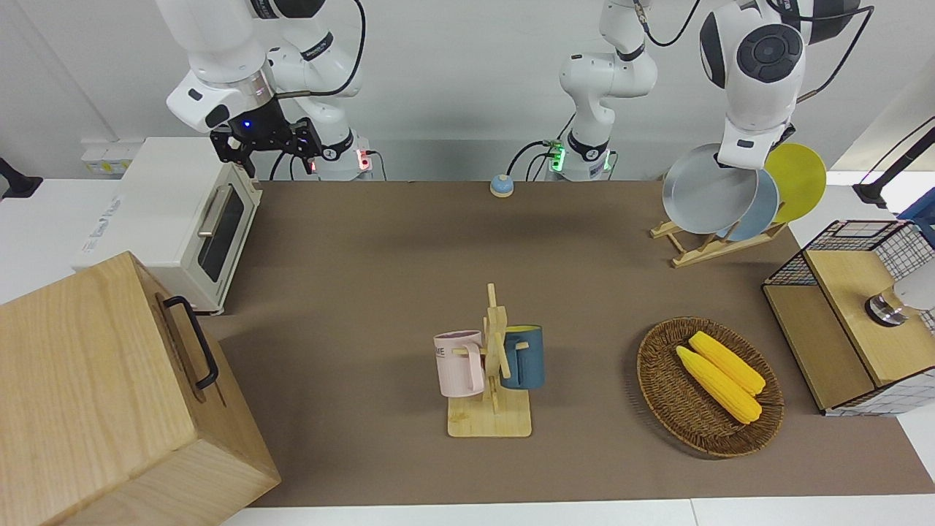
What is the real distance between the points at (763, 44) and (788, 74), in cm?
4.8
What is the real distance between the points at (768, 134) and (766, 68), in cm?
14.2
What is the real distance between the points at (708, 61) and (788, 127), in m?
0.246
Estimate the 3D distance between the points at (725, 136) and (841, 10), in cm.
19.4
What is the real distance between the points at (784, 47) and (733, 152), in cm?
17.4
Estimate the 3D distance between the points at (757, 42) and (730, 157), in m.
0.181
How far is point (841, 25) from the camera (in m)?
0.585
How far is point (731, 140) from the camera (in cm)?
69.6
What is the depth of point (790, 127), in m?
0.765
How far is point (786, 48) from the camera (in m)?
0.551
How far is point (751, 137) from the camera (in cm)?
68.0
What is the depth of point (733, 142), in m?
0.694
